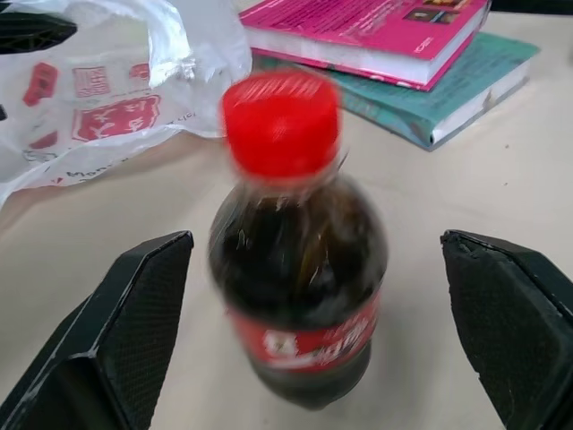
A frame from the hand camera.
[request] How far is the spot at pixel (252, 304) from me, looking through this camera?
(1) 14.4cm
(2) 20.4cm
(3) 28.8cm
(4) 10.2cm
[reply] 4
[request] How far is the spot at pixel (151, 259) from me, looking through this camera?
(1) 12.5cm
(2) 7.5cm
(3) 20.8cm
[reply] 2
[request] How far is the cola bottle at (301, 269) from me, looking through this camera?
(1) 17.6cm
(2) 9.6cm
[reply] 2
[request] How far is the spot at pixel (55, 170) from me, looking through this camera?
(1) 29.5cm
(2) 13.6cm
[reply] 1
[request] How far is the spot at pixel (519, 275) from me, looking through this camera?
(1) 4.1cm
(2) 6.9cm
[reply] 2
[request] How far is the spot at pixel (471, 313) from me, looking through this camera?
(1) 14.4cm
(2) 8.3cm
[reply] 2
